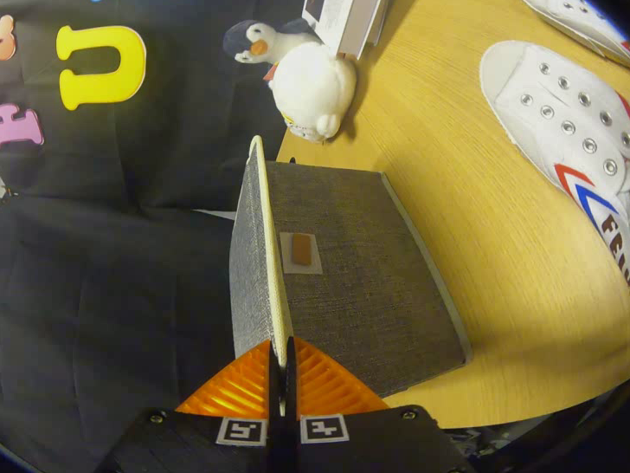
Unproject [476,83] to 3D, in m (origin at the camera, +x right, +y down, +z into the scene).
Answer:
(0.161, -0.163, 0.201)

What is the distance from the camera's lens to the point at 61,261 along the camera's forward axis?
713mm

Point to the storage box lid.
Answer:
[264,237]

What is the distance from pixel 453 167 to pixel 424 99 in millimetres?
102

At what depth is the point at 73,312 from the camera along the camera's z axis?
0.65 meters

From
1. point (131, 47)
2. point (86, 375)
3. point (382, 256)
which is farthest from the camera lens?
point (86, 375)

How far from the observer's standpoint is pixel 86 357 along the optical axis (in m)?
0.59

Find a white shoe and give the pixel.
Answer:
(586, 133)

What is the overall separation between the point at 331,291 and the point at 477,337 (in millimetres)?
159

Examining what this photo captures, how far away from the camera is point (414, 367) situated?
0.580 feet

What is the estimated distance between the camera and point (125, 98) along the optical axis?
1.978 ft

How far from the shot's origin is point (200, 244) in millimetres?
971

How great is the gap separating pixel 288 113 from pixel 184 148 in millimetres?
566

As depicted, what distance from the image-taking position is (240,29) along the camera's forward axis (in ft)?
1.16

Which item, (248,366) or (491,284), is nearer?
(248,366)

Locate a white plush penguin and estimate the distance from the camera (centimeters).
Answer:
[308, 77], 35.2 centimeters

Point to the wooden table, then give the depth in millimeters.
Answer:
[481,272], 226 millimeters

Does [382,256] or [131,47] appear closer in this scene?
[382,256]

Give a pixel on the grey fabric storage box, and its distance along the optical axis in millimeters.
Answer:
(363,298), 202 millimeters

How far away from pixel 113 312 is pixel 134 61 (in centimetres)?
88.3

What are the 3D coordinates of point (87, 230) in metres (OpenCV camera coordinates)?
(-0.848, -0.024, 0.820)

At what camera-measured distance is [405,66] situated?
288mm
